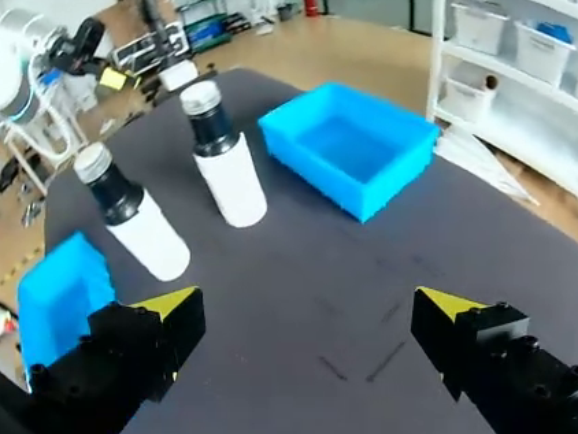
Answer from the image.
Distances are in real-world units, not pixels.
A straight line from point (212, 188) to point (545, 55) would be 132.3 cm long.
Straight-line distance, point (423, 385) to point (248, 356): 18.4 cm.
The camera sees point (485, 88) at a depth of 107.3 cm.
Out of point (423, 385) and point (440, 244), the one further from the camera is point (440, 244).
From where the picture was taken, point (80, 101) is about 288.9 cm away.
